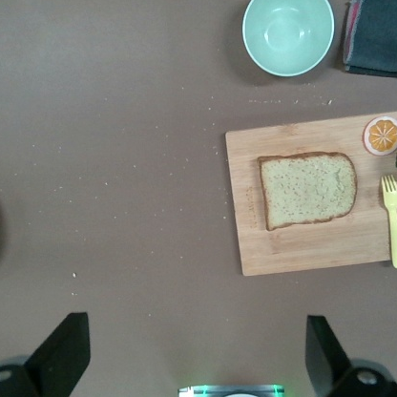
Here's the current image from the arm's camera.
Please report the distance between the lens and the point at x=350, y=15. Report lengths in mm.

500 millimetres

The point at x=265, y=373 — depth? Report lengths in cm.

67.4 centimetres

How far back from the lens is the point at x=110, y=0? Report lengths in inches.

20.9 inches

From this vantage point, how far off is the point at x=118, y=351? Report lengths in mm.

686 millimetres

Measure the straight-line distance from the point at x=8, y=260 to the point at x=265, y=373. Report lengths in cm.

49.7 centimetres

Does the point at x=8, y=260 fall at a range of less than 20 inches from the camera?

no

